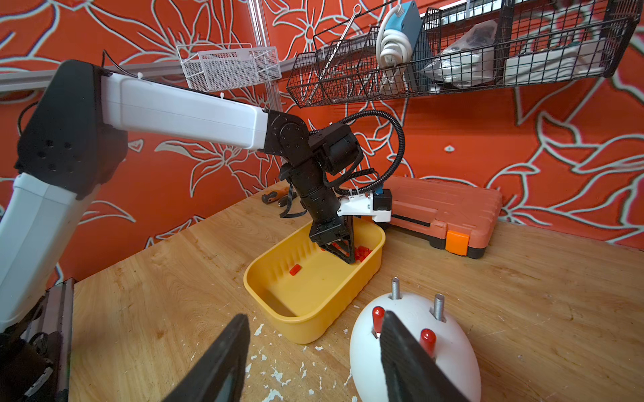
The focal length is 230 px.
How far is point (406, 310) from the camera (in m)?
0.215
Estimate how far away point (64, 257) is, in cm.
57.0
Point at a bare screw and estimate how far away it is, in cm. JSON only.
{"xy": [439, 299], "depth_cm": 20.3}
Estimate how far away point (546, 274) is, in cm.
36.0
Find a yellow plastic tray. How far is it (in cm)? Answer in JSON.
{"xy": [303, 302], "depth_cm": 39.1}
